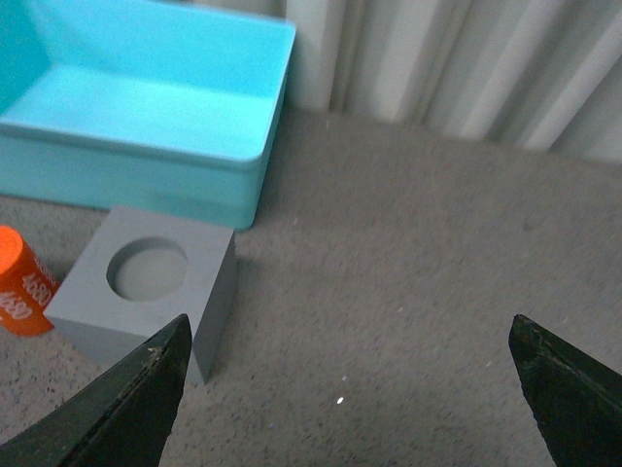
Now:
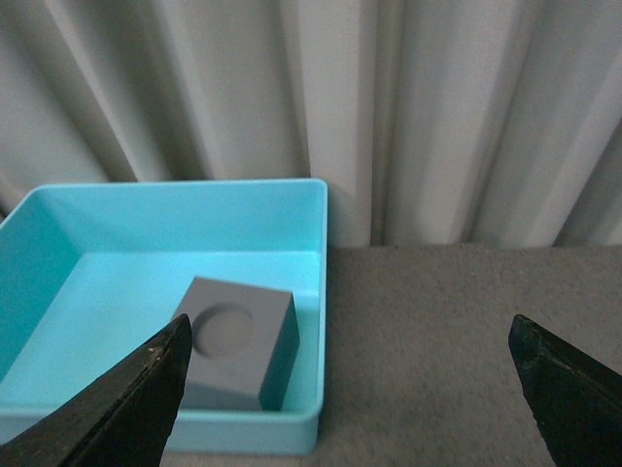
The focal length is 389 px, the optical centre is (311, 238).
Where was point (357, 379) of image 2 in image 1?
[293, 195]
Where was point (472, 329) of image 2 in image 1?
[396, 179]
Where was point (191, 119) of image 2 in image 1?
out of view
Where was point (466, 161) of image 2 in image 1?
[421, 33]
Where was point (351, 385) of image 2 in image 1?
[287, 198]
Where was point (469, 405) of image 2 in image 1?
[380, 225]
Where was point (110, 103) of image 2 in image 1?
out of view
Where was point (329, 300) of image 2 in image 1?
[282, 140]
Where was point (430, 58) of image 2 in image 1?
out of view
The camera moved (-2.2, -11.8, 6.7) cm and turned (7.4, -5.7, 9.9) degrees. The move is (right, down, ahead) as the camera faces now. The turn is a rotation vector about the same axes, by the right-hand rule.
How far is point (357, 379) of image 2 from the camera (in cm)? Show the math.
Same point in image 1: (293, 195)
Lens distortion: small
Corrected for the turn = (293, 195) rotated by (-7.4, 5.7, -9.9) degrees = (329, 246)
Disparity in y = 246 - 379 = -133 px
Pixels from centre = 246 - 238 = 8 px
Depth = (focal length * move down - pixels from centre * move ahead) / disparity = (389 * (-11.8) - 8 * 6.7) / (-133) = (-4590.2 - 53.6) / (-133) = -4643.8 / (-133) = 34.9 cm
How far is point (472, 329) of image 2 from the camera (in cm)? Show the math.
Same point in image 1: (396, 179)
Lens distortion: small
Corrected for the turn = (396, 179) rotated by (-7.4, 5.7, -9.9) degrees = (429, 211)
Disparity in y = 211 - 329 = -118 px
Pixels from centre = 211 - 238 = -27 px
Depth = (focal length * move down - pixels from centre * move ahead) / disparity = (389 * (-11.8) - (-27) * 6.7) / (-118) = (-4590.2 - (-180.9)) / (-118) = -4409.3 / (-118) = 37.4 cm
